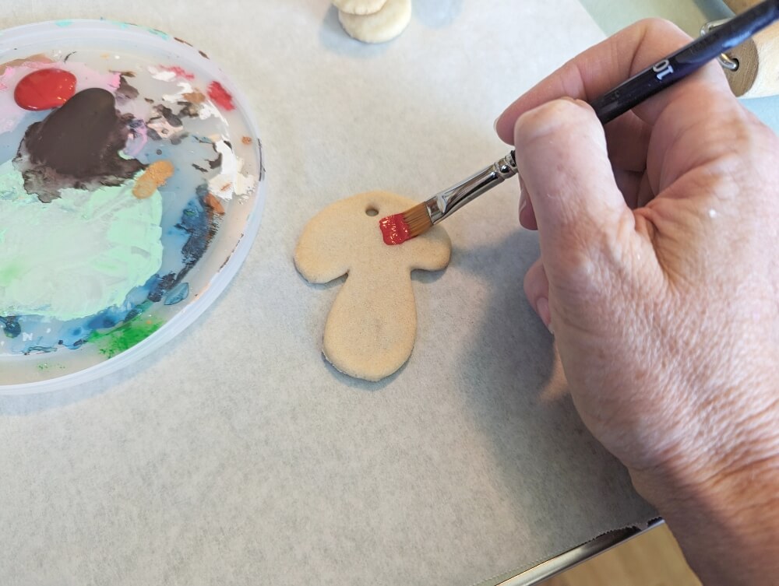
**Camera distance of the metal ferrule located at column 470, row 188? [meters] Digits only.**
0.279

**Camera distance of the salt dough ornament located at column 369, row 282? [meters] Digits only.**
0.287

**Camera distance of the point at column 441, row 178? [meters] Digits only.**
0.317

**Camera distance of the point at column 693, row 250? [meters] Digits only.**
0.220

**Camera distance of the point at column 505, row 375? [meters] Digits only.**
0.284

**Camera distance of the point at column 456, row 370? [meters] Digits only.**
0.284

